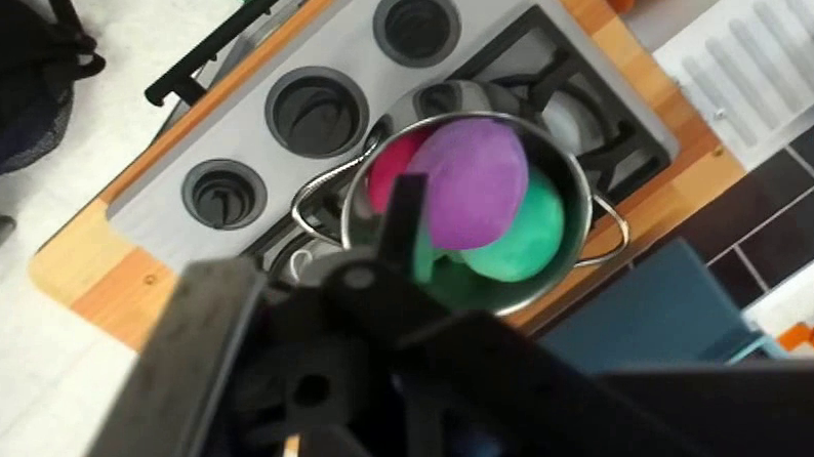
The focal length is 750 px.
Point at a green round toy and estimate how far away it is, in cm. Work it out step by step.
Location: (515, 257)
Opposite edges: (486, 277), (558, 195)
Size in pixels = √((558 - 486)² + (277 - 195)²) = 109 px
Actual size ≈ 5.2 cm
Depth = focal length × actual size / size in pixels = 750 × 5.2 / 109 = 35.8 cm
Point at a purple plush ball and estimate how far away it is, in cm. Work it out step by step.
Location: (470, 160)
Opposite edges: (451, 123), (493, 241)
Size in pixels = √((493 - 451)² + (241 - 123)²) = 125 px
Actual size ≈ 5.7 cm
Depth = focal length × actual size / size in pixels = 750 × 5.7 / 125 = 34.2 cm
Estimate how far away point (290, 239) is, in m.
0.438
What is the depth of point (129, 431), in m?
0.082
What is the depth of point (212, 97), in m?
0.423
